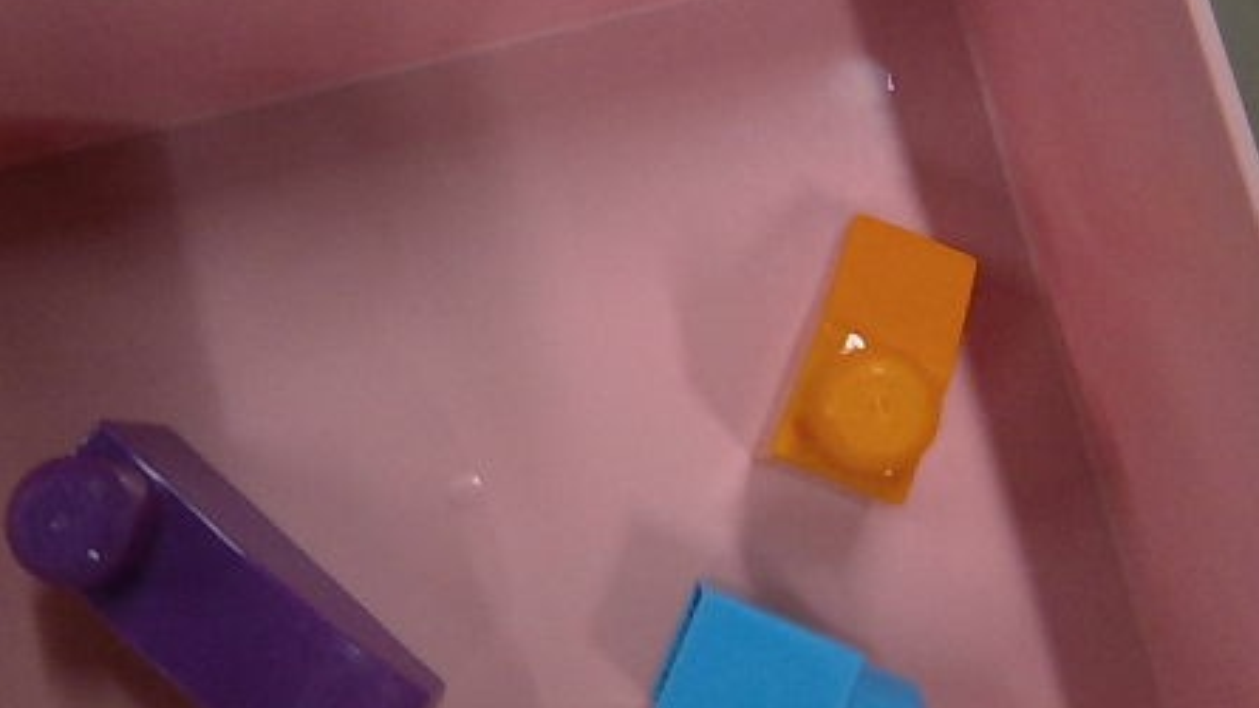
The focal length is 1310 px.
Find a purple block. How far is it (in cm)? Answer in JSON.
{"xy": [222, 598], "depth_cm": 28.5}
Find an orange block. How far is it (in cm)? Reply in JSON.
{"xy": [875, 358], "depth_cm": 26.8}
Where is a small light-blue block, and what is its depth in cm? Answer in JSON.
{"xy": [787, 698], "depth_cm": 28.2}
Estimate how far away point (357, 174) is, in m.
0.334
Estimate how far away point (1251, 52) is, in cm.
33.7
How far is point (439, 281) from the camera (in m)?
0.330
